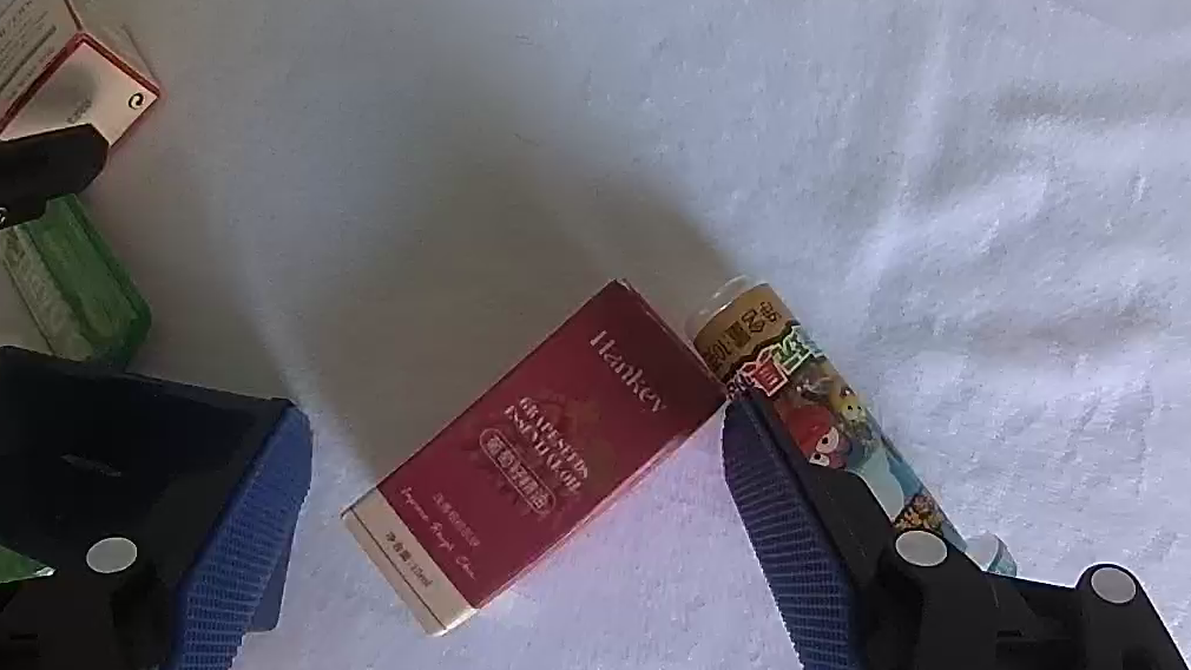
[request] would the dark red Hankey box be more than 5.2 centimetres across
Answer yes or no.
[reply] No
[request] Where in the image can you see the cartoon label?
[reply] column 814, row 401
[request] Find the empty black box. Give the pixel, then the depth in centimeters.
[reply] I don't see the empty black box anywhere in the frame.
